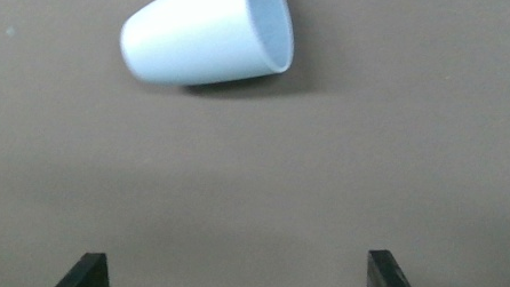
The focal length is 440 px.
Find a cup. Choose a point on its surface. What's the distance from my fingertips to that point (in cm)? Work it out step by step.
Where the fingertips would meet: at (239, 279), depth ≈ 16.4 cm
Cup: at (222, 28), depth ≈ 26.8 cm
Forward = object depth − fingertip depth = 26.8 − 16.4 = 10.4 cm
Right of the fingertips ≈ -1.7 cm
Down from the fingertips ≈ -11.3 cm
Total distance = √(forward² + right² + down²) = √(10.4² + (-1.7)² + (-11.3)²) = 15.5 cm
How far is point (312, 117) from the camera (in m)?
0.334
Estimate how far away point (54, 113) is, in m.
0.398
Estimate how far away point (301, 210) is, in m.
0.342
